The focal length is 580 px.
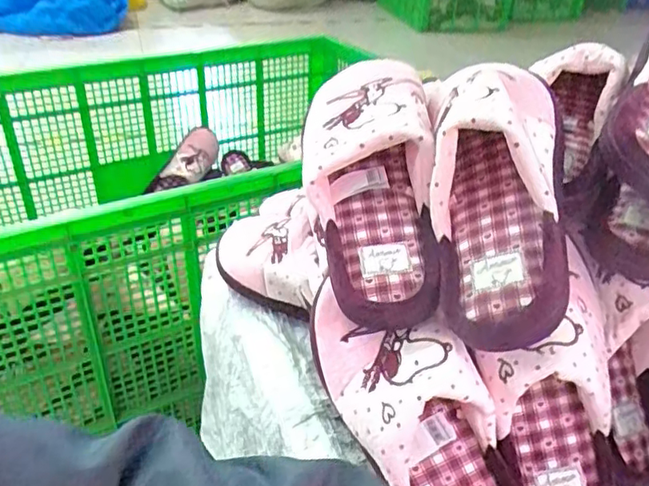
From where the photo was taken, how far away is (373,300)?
1.242ft

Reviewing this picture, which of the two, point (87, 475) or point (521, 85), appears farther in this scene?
point (521, 85)

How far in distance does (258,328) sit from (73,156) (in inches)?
34.80

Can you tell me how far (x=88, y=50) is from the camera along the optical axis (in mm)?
2483

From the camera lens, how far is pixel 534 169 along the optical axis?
0.363 m

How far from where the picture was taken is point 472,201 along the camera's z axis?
0.406 meters

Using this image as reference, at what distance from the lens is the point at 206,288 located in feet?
2.120

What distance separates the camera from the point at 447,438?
1.249 ft

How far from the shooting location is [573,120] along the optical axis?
489 millimetres

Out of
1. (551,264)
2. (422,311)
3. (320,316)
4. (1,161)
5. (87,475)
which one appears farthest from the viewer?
(1,161)

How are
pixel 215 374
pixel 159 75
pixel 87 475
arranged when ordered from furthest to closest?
pixel 159 75 > pixel 215 374 > pixel 87 475

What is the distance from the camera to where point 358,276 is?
0.395m

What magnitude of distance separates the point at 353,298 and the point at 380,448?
9.5 centimetres

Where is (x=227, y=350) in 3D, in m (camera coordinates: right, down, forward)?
(-0.097, 0.108, 0.583)

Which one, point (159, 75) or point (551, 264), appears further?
point (159, 75)

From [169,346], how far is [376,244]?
0.598m

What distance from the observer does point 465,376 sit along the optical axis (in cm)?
36.3

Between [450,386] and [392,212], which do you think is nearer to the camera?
[450,386]

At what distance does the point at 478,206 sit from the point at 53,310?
0.603 m

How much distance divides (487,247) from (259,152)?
1299mm

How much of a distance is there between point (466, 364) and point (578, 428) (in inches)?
4.45

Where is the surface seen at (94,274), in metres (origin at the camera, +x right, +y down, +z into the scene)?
(-0.306, 0.042, 0.769)

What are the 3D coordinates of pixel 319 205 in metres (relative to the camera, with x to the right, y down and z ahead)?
(-0.003, -0.027, 0.414)
